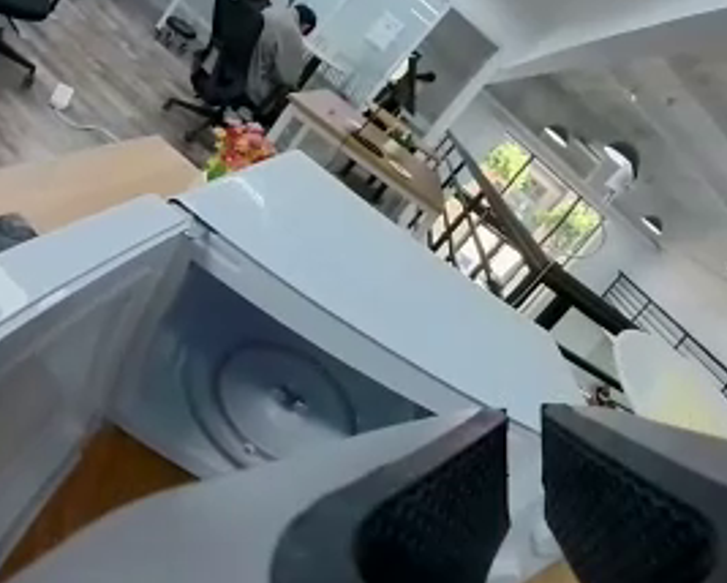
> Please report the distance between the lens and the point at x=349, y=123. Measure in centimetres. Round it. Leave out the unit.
218
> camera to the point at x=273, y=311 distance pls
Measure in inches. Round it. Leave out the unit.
12
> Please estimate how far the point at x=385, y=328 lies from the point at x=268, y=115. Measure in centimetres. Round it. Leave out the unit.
275
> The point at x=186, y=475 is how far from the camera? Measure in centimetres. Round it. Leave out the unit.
41
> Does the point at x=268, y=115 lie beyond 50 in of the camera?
yes
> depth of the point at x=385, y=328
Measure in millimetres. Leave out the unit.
322
